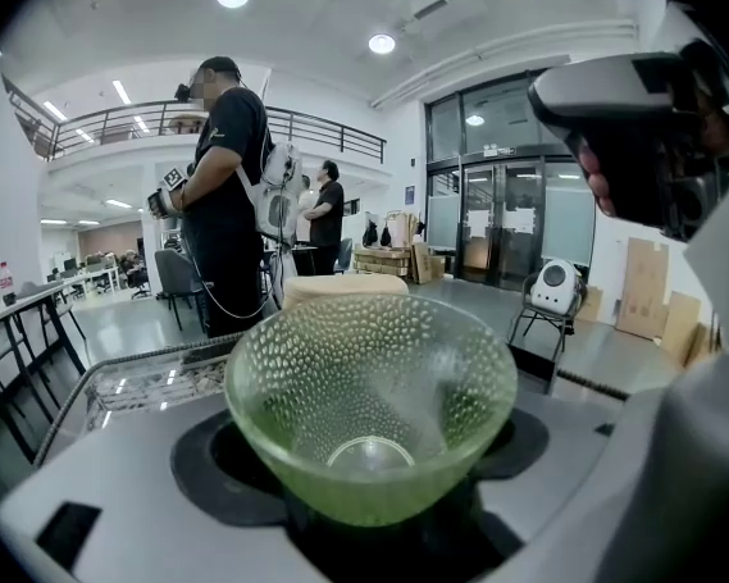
1. What distance separates the point at <414, 115> from the camera?
12.3ft.
2. With the point at <242, 140> as zero, what's the depth of the point at <442, 177>?
Roughly 11.8ft farther from the camera.
3. How far is the point at <445, 135> from me, looking through this camera?
Its depth is about 12.0ft.
